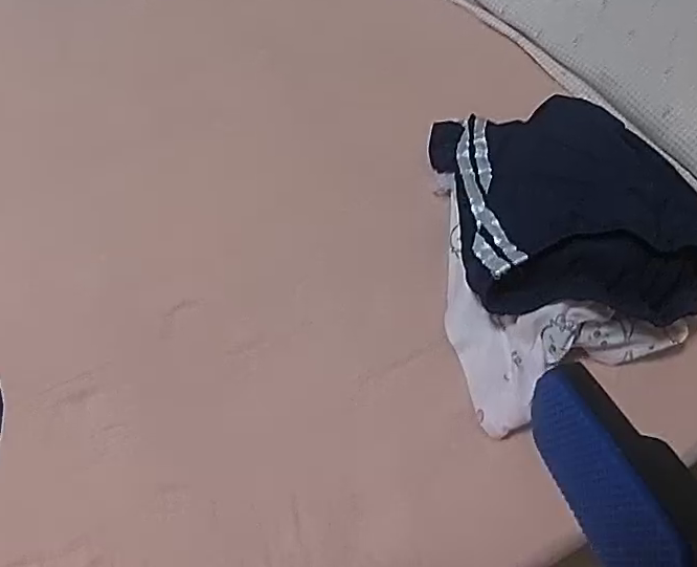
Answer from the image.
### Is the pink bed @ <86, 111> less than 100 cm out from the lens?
Yes.

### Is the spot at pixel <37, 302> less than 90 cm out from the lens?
Yes.

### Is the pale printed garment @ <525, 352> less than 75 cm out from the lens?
Yes.

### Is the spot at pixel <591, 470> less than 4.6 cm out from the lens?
No.

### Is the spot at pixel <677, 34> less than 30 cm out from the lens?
No.

